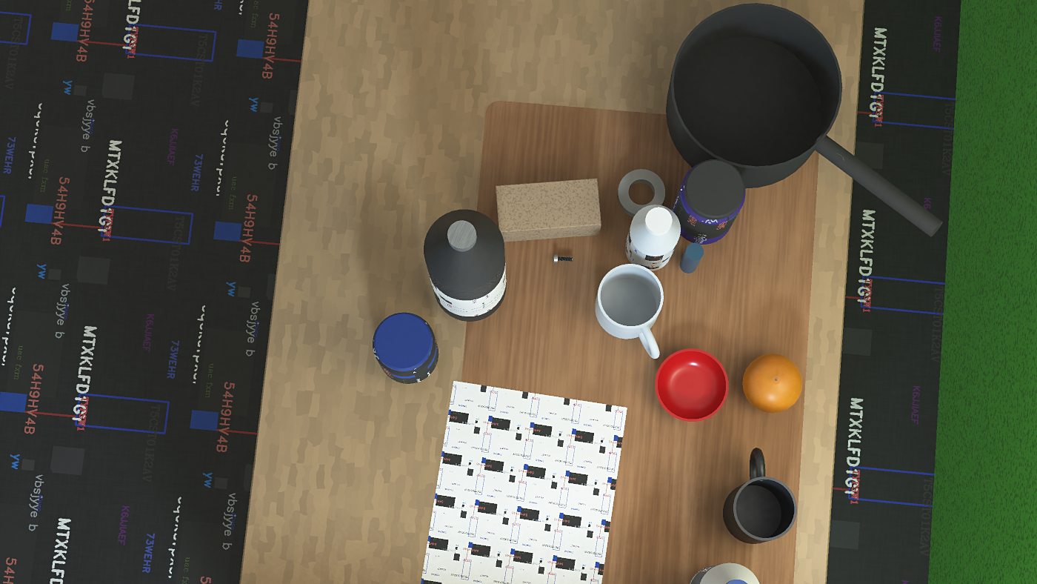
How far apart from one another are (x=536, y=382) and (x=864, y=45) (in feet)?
4.10

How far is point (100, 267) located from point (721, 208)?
1.39m

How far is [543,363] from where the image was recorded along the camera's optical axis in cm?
220.5

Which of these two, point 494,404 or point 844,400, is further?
point 844,400

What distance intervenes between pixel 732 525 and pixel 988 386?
0.78 metres

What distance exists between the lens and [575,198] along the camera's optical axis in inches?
85.66

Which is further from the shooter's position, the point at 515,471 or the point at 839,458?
the point at 839,458

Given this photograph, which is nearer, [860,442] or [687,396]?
[687,396]

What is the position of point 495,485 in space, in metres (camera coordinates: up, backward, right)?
(-0.230, -2.181, -0.027)

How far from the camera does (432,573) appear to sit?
2163mm

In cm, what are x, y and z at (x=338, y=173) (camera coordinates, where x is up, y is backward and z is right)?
(14.5, -224.5, -22.0)

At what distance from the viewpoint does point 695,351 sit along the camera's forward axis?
218.4 cm

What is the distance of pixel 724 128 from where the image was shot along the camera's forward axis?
2.25m

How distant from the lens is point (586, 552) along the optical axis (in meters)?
2.17

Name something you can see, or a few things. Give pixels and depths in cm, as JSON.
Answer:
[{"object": "bowl", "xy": [692, 385], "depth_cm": 219.7}, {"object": "jar", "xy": [709, 201], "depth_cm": 208.6}]

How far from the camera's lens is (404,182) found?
88.31 inches

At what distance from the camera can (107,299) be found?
3.10 m

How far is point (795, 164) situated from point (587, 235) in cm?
26.5
